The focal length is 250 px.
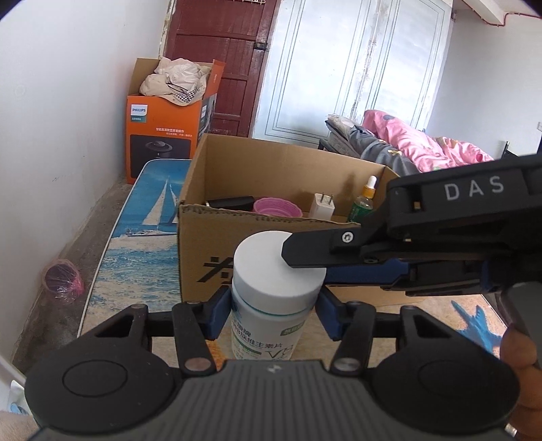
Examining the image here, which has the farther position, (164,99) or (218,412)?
(164,99)

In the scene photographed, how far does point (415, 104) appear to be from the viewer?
1.986m

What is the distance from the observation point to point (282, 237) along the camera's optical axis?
134 millimetres

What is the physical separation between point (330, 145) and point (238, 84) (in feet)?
3.257

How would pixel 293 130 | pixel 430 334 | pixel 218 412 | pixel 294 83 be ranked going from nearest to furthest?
1. pixel 218 412
2. pixel 430 334
3. pixel 294 83
4. pixel 293 130

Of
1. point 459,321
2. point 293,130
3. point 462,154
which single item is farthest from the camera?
point 293,130

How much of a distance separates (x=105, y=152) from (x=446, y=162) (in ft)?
5.232

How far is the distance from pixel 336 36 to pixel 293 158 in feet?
6.571

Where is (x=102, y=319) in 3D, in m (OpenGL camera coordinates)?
(-0.163, -0.083, -0.191)

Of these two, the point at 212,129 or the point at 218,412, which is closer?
the point at 218,412

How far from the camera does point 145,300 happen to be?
0.736 ft

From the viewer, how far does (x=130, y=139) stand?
3.864 ft

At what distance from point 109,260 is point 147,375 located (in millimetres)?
258

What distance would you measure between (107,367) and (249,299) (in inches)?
2.76

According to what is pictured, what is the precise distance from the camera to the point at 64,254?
2.568 feet

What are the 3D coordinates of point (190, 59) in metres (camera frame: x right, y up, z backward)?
(-0.652, 1.376, -1.594)

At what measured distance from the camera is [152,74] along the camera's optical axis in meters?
1.048

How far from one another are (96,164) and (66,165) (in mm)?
275

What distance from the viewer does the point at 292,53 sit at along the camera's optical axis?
1669 millimetres

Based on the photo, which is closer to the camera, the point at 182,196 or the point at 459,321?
the point at 182,196

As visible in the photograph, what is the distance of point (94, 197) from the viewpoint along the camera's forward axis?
41.35 inches

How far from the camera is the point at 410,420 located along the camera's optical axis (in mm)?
36

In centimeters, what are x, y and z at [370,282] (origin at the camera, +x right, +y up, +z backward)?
(6.0, -3.1, -14.5)
